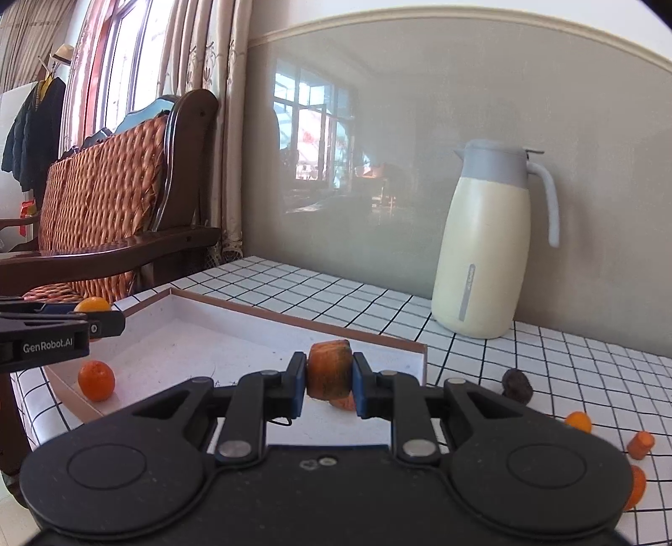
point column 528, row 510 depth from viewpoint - 1.3 inches
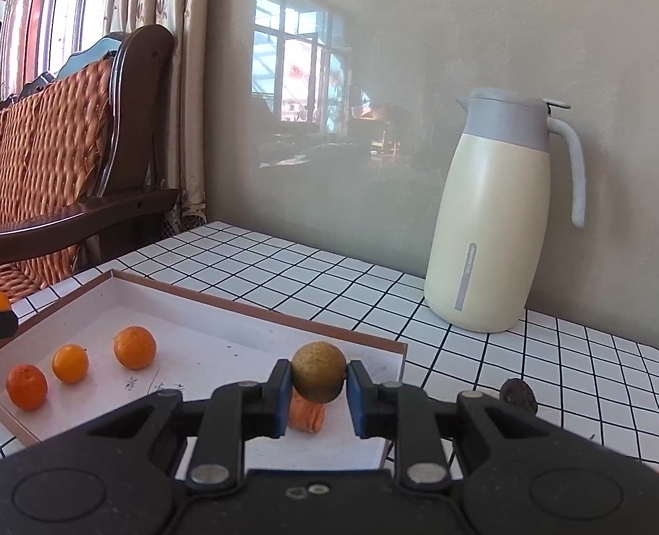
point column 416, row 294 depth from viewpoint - 19.1 inches
